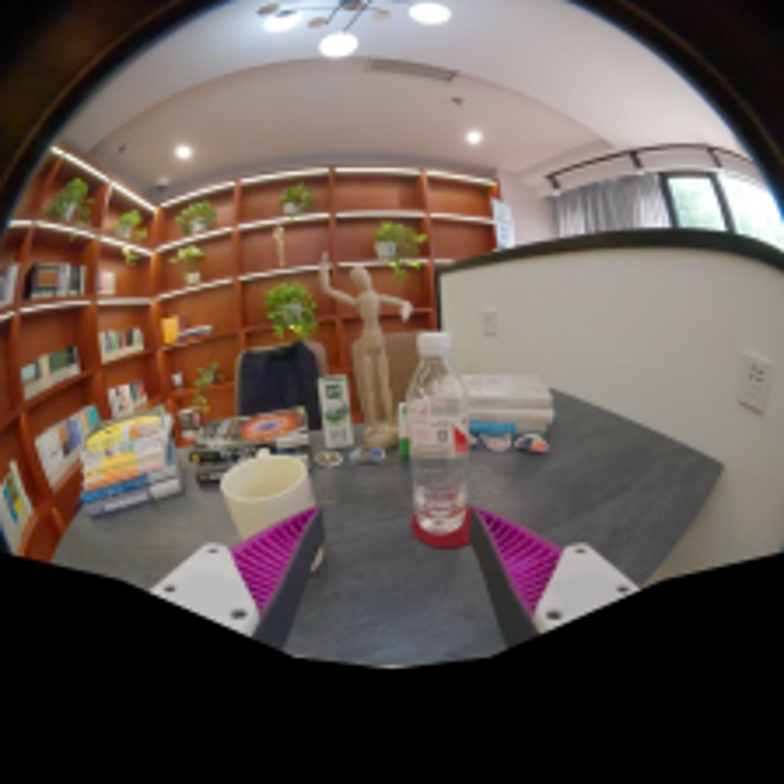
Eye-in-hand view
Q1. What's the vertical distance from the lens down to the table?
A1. around 25.6 cm

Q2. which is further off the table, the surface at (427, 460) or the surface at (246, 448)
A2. the surface at (427, 460)

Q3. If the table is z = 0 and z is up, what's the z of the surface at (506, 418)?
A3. around 3.7 cm

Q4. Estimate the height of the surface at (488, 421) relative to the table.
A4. around 2.9 cm

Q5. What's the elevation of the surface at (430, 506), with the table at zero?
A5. around 4.6 cm

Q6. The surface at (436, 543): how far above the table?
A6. around 0.0 cm

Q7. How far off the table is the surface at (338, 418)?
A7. around 6.3 cm

